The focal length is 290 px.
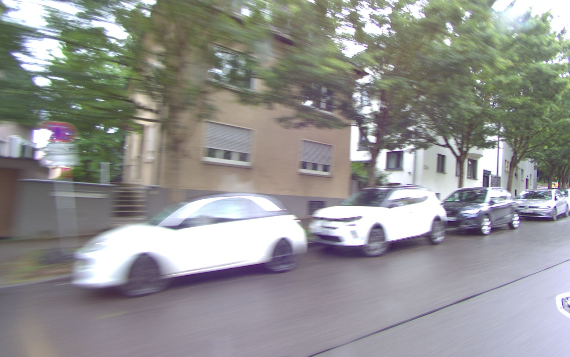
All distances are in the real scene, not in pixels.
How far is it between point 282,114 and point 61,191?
7379mm

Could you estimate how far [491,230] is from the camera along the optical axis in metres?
10.1

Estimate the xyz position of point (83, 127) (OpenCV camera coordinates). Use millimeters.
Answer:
(-5628, -1410, 8086)

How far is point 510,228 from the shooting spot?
10.6m

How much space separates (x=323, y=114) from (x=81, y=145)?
1618 centimetres

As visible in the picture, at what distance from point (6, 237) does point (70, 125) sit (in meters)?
3.83

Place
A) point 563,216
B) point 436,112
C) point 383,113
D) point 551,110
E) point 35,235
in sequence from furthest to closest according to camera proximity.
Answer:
point 551,110 > point 563,216 > point 436,112 > point 383,113 > point 35,235

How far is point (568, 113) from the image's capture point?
633 inches

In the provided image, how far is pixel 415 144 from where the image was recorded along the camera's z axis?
1544 centimetres

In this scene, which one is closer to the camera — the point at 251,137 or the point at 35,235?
the point at 35,235

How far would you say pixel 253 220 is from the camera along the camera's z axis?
519cm

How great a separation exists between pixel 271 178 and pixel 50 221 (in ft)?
25.0

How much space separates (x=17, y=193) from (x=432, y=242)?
1231 cm

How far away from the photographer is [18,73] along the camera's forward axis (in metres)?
4.98

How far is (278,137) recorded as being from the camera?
12.9 metres

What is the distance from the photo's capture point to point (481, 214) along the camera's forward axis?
954 cm

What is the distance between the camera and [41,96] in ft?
20.4

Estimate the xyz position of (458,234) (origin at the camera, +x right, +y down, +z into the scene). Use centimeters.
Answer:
(532, 161, 909)

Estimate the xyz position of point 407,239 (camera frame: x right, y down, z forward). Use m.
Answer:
(3.40, 1.59, 8.25)

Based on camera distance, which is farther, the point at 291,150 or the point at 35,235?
the point at 291,150

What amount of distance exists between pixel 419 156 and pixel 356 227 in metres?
14.4

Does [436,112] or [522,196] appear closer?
[436,112]

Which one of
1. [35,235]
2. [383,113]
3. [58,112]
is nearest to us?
[58,112]
